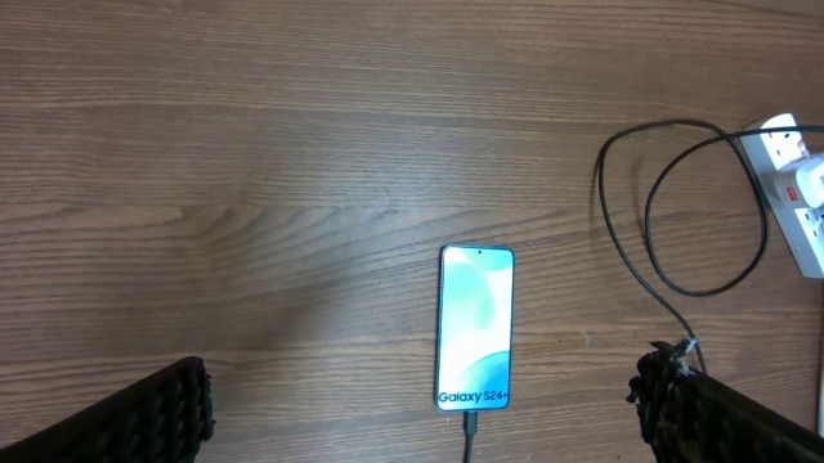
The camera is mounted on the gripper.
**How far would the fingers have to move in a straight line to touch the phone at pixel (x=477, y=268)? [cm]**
32cm.

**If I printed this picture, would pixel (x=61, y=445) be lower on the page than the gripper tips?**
Yes.

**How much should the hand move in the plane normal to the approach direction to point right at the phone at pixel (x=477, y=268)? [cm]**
6cm right, 14cm down.

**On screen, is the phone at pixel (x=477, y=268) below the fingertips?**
No.

